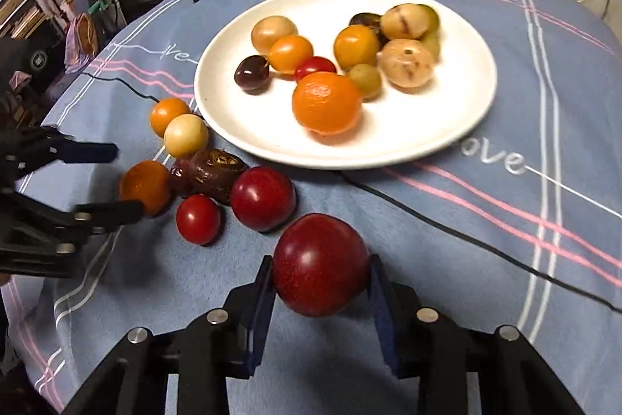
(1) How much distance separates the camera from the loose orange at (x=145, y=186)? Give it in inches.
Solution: Its depth is about 6.8 in.
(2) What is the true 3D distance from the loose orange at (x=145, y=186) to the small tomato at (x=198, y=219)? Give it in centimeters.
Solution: My estimate is 5.6 cm.
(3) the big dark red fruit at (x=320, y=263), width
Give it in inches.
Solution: I'd estimate 1.5 in.
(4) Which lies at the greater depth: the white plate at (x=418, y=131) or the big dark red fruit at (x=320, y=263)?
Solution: The white plate, by depth.
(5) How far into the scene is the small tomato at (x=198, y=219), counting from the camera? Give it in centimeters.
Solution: Somewhere near 16.1 cm.
